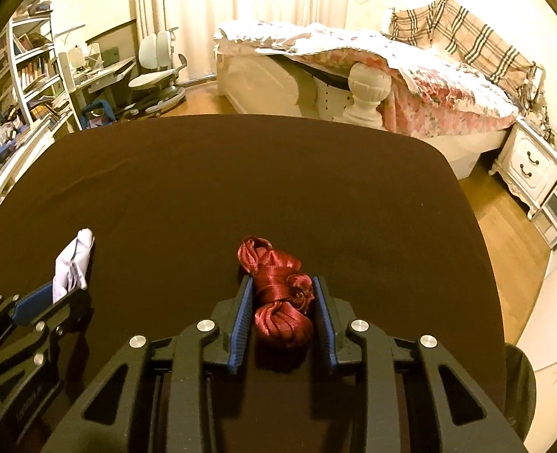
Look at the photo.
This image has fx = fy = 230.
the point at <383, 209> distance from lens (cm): 15.8
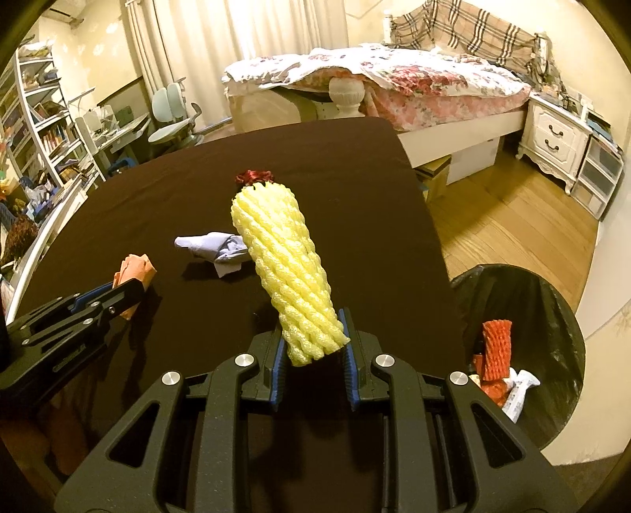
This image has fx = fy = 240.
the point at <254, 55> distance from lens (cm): 190.9
